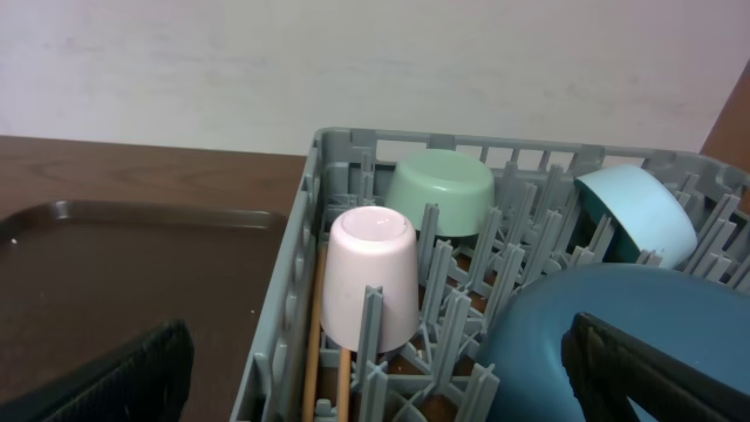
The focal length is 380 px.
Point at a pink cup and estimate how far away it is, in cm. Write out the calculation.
Position in the image: (373, 235)
Edge pixels: (325, 278), (416, 278)
Size in pixels = 416 − 325 = 91 px
True size ≈ 6.2 cm
Depth = focal length × true size / size in pixels = 380 × 6.2 / 91 = 25.9 cm
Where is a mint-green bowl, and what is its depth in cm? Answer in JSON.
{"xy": [441, 177], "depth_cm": 36.1}
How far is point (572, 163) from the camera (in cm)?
47.0
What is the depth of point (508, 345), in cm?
20.8
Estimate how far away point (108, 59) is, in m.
0.547
